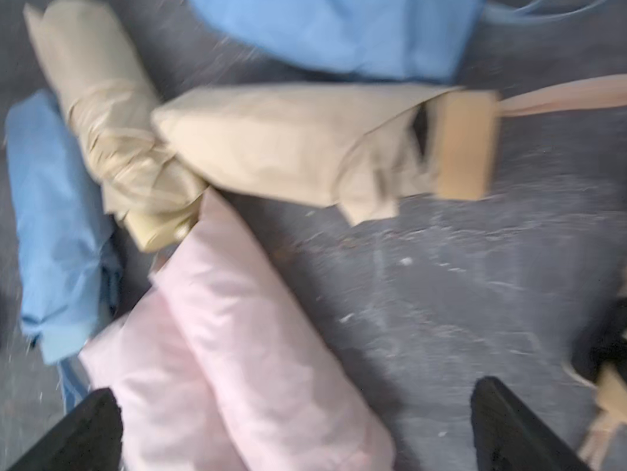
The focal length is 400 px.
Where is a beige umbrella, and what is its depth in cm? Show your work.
Pixel: (99, 79)
Opposite edges: (76, 135), (156, 94)
Size in pixels = √((156 − 76)² + (135 − 94)²) = 90 px
True size ≈ 6.0 cm
Depth = focal length × true size / size in pixels = 400 × 6.0 / 90 = 26.7 cm
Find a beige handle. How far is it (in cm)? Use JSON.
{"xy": [624, 89], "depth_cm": 18.2}
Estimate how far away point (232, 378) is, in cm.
20.6
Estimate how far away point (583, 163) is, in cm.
20.3
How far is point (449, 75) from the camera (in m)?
0.205
